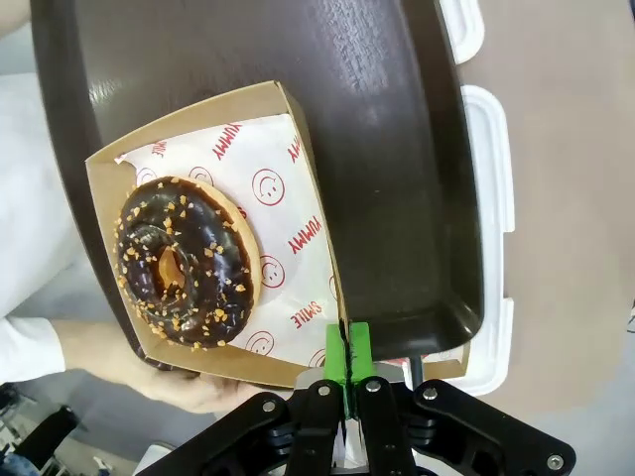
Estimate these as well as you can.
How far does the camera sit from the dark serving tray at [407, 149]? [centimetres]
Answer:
The dark serving tray at [407, 149] sits 22.7cm from the camera.
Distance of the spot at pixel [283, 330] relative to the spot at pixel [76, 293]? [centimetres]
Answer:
The spot at pixel [283, 330] lies at a distance from the spot at pixel [76, 293] of about 228.1cm.
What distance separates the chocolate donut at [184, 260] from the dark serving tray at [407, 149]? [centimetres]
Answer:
The distance from the chocolate donut at [184, 260] to the dark serving tray at [407, 149] is 15.5cm.
